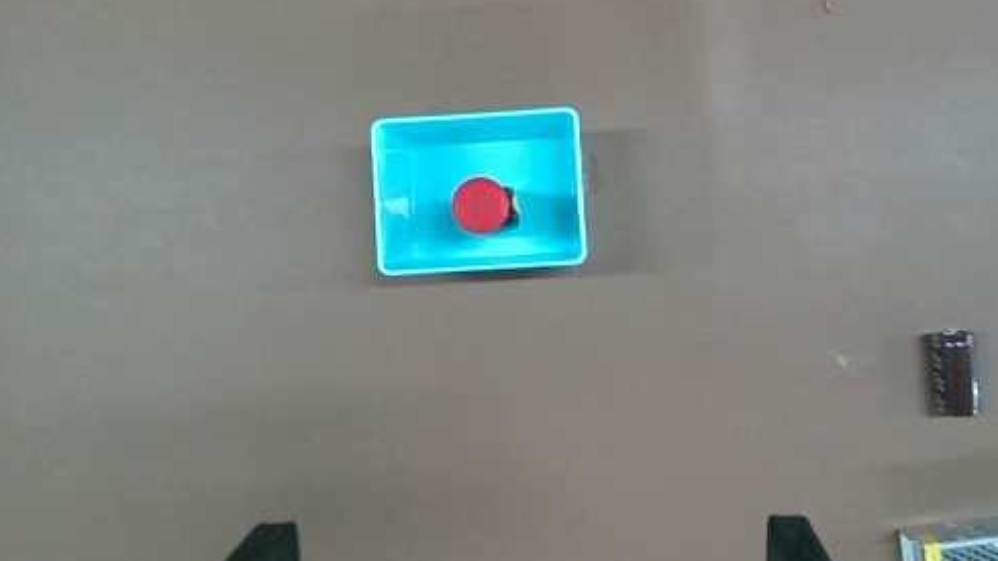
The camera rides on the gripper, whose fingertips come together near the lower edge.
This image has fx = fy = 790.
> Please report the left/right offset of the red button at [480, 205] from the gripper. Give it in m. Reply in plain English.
About 0.063 m to the left.
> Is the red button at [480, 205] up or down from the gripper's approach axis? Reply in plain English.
Move the gripper up.
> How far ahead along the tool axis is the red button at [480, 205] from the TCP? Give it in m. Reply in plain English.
Still 0.378 m.
